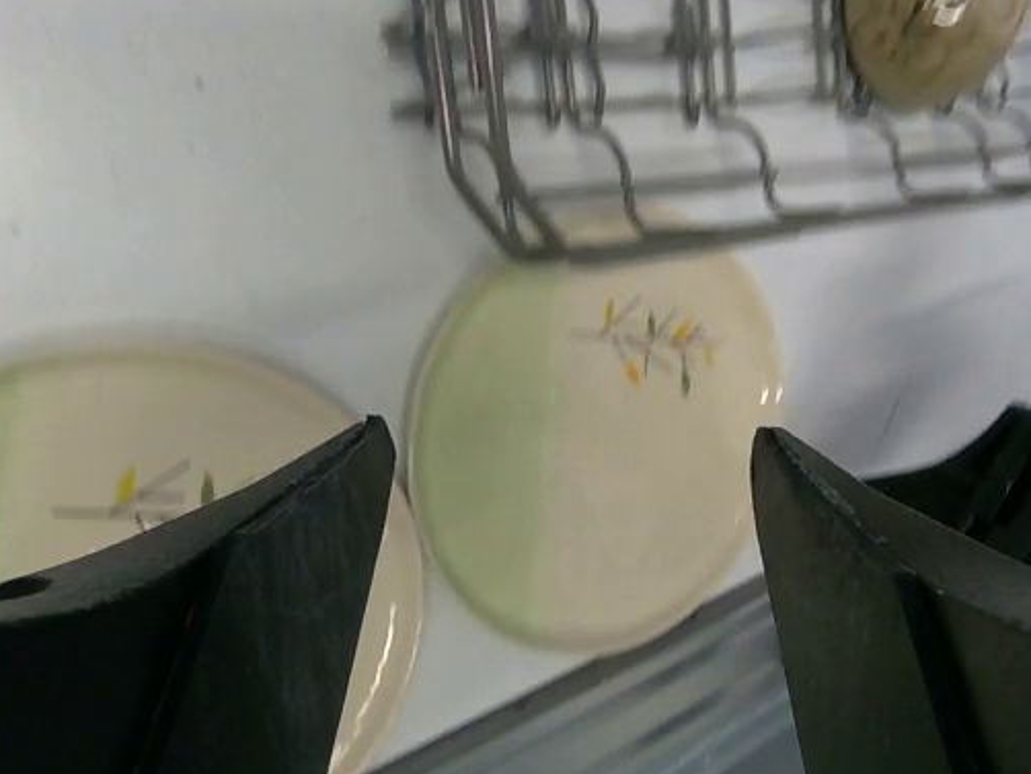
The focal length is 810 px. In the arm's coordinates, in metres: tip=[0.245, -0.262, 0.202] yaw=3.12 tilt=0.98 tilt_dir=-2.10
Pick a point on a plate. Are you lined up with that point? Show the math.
Plate: pixel (77, 450)
Spot straight below the gripper: (292, 358)
Offset right in the image ≈ -0.071 m
Offset up in the image ≈ -0.029 m
Image right, in the arm's axes = (cos(yaw), sin(yaw)) = (cos(3.12), sin(3.12)) = (-1.000, 0.022)
Image up, in the arm's axes = (-sin(yaw), cos(yaw)) = (-0.022, -1.000)
Move = offset right × image right + offset up × image up = -0.071 × (-1.000, 0.022) + (-0.029) × (-0.022, -1.000) = (0.072, 0.027) m
New position = tip + move = (0.245, -0.262) + (0.072, 0.027) = (0.317, -0.235) m
Distance to move = √(0.072² + 0.027²) = 0.077 m
Lined up (within 0.02 m)? 0.077 ≥ 0.02, so no
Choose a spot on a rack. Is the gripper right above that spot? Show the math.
Rack: pixel (619, 31)
Spot straight below the gripper: (292, 358)
Offset right in the image ≈ 0.145 m
Offset up in the image ≈ 0.146 m
Image right, in the arm's axes = (cos(yaw), sin(yaw)) = (cos(3.12), sin(3.12)) = (-1.000, 0.022)
Image up, in the arm's axes = (-sin(yaw), cos(yaw)) = (-0.022, -1.000)
Move = offset right × image right + offset up × image up = 0.145 × (-1.000, 0.022) + 0.146 × (-0.022, -1.000) = (-0.148, -0.143) m
New position = tip + move = (0.245, -0.262) + (-0.148, -0.143) = (0.097, -0.405) m
Distance to move = √((-0.148)² + (-0.143)²) = 0.206 m
Lined up (within 0.02 m)? 0.206 ≥ 0.02, so no
